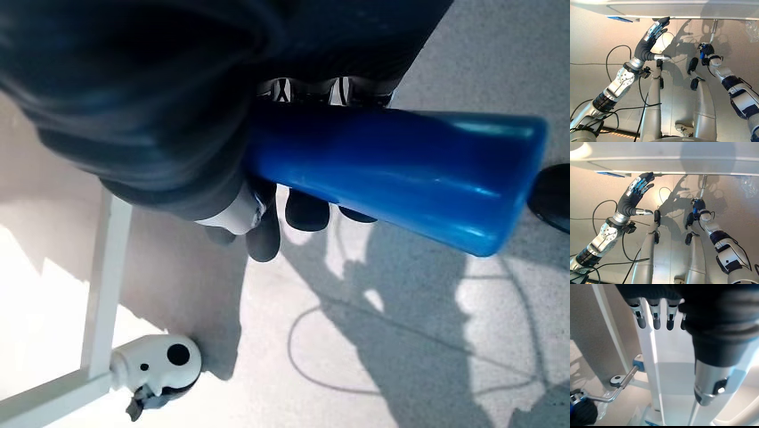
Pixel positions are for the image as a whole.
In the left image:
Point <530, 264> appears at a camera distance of 33.1 centimeters.
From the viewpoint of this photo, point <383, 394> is 42.0 centimeters away.
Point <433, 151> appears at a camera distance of 7.8 centimeters.
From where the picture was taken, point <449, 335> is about 37.5 centimeters away.
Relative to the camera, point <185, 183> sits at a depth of 7.0 centimeters.
